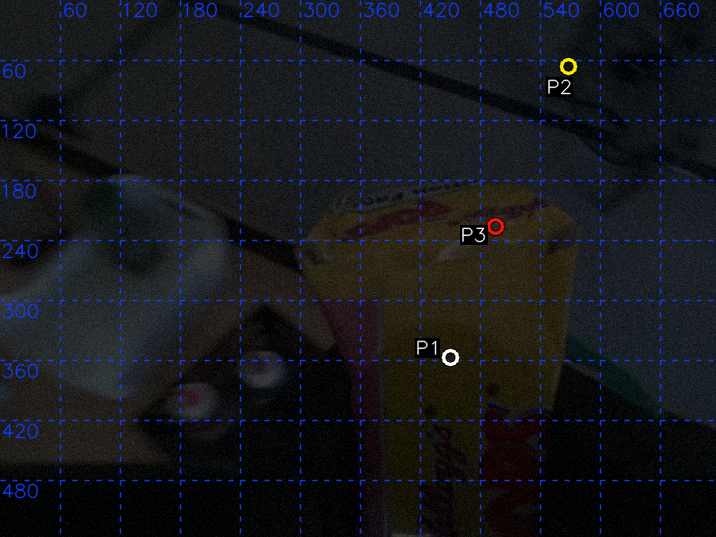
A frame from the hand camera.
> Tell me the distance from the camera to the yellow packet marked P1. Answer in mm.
Approx. 74 millimeters.
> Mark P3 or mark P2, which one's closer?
Mark P3.
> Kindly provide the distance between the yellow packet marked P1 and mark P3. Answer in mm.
Approx. 19 millimeters.
